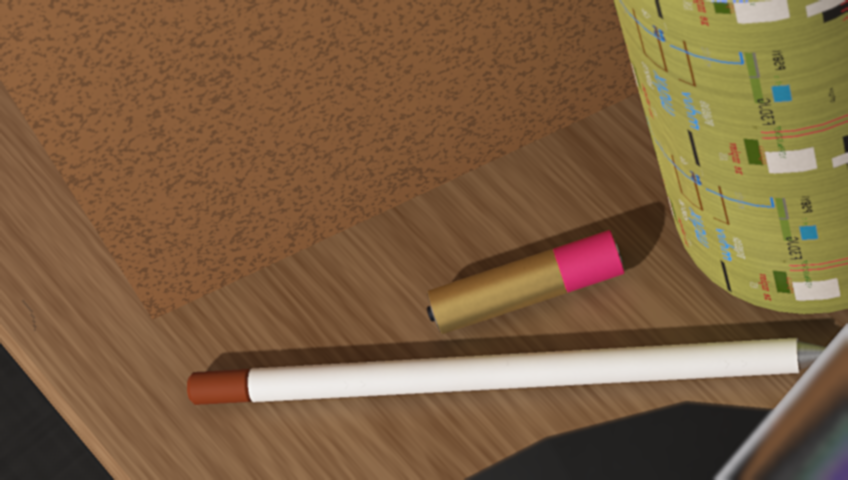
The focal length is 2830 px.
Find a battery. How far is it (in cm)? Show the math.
Pixel: (525, 282)
Edges: (428, 314), (618, 251)
Size in the image = sqrt((618 - 428)**2 + (314 - 251)**2) = 200 px
Real size ~ 4.5 cm
Depth = focal length * real size / size in the image = 2830 * 4.5 / 200 = 63.7 cm
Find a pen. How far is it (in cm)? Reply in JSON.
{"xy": [503, 371], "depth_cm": 62.9}
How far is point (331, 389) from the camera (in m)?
0.637
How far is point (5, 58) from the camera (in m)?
0.569
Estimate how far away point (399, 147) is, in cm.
64.6
